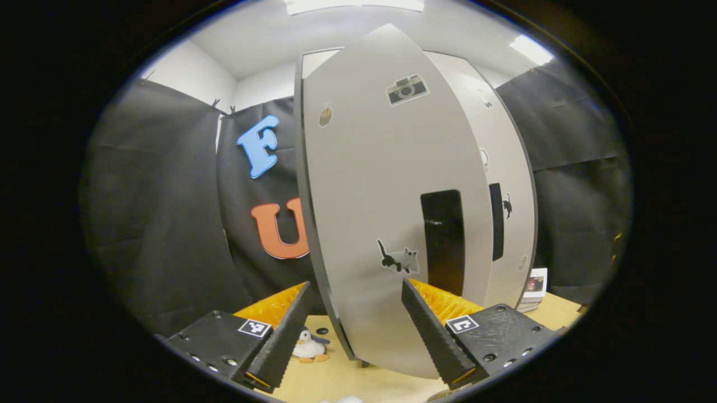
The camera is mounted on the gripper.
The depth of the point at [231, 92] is 1.045 meters.
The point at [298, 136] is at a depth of 0.291 meters.
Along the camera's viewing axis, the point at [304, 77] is 0.294 meters out.
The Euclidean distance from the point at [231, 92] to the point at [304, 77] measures 1.592 meters.
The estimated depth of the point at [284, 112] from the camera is 0.782 meters.
